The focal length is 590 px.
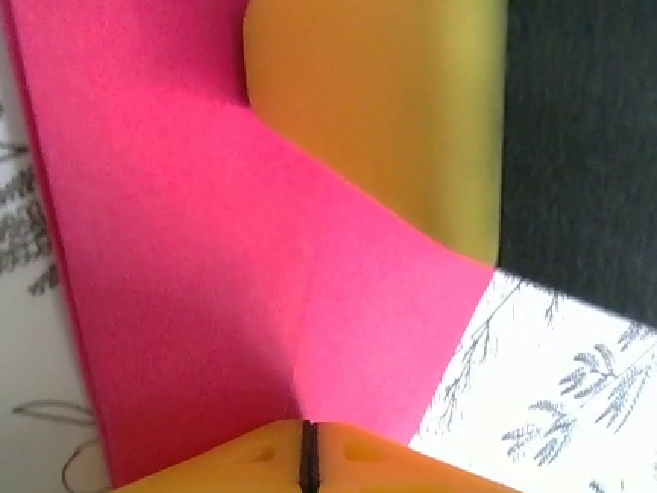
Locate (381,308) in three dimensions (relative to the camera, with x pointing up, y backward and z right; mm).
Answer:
(-11, -101, 9)

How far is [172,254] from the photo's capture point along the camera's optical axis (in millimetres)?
75

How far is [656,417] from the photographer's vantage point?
0.19 m

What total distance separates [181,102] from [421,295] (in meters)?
0.06

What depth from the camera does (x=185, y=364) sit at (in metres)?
0.08

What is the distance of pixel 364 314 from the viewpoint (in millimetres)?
99

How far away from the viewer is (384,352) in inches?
4.09

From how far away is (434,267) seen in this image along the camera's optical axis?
108 millimetres

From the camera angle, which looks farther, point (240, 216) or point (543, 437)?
point (543, 437)

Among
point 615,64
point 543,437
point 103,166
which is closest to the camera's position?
point 615,64

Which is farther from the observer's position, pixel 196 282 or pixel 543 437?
pixel 543 437

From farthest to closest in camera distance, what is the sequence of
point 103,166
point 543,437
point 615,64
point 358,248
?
point 543,437 → point 358,248 → point 103,166 → point 615,64

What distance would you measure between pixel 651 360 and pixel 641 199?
14.9cm

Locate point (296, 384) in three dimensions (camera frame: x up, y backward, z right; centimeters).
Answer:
(-2.2, -9.3, -0.5)

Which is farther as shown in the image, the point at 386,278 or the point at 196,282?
the point at 386,278

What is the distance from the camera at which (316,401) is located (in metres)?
0.10

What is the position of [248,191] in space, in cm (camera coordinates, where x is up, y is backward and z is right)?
(0.7, -8.0, -1.1)

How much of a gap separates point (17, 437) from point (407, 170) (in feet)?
0.18

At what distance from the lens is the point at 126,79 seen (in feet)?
0.22

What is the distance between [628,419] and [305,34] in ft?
0.52

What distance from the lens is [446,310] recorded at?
4.43 inches

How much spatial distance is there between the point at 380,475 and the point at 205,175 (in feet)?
0.14

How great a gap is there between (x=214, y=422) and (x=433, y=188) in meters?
0.05
